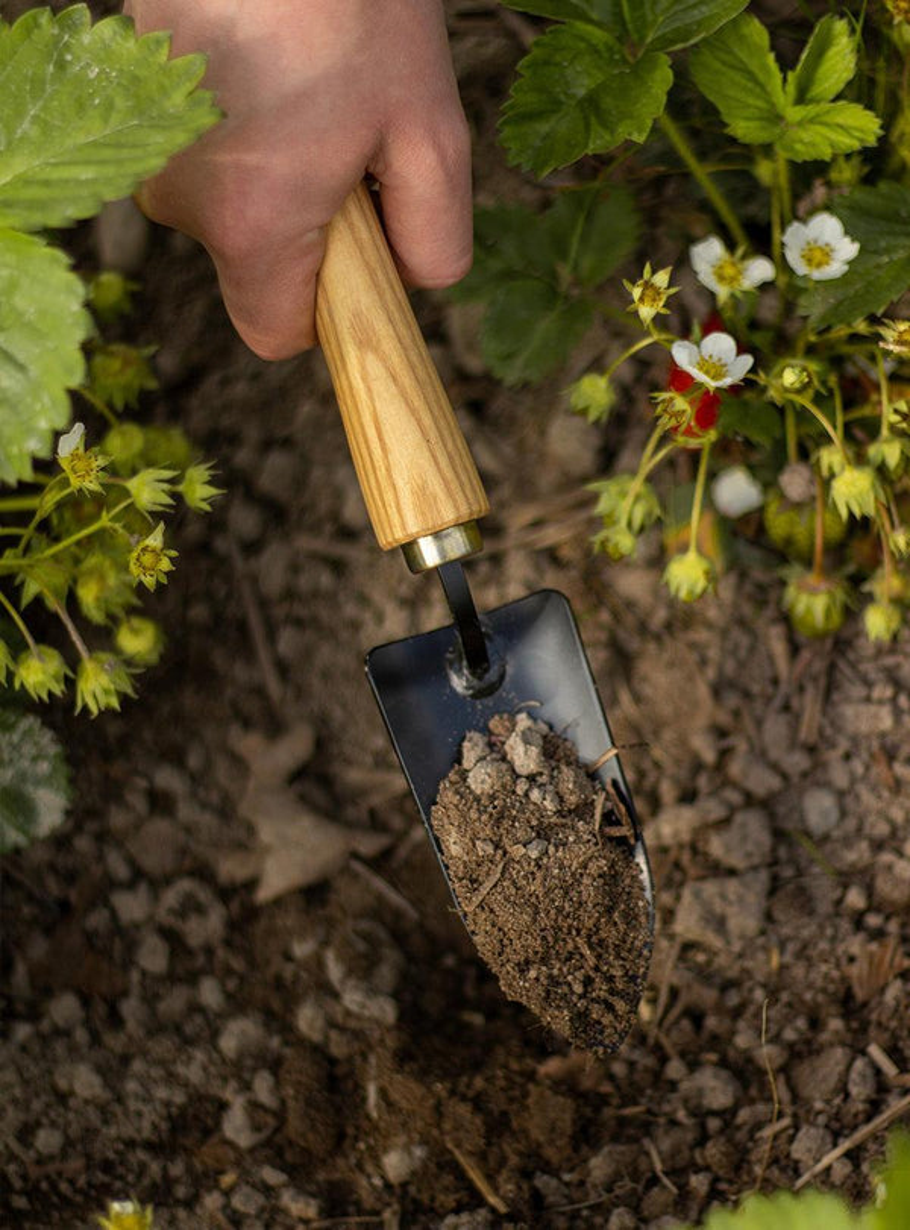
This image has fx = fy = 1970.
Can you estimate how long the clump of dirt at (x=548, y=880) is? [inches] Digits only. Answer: 3.7
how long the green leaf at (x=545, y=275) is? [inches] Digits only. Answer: 2.4
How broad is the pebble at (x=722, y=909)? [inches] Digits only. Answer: 0.9
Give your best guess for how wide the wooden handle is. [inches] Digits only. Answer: 1.0
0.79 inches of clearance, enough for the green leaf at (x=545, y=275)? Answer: no
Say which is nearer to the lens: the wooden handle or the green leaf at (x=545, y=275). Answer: wooden handle
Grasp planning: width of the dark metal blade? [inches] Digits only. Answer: 2.6
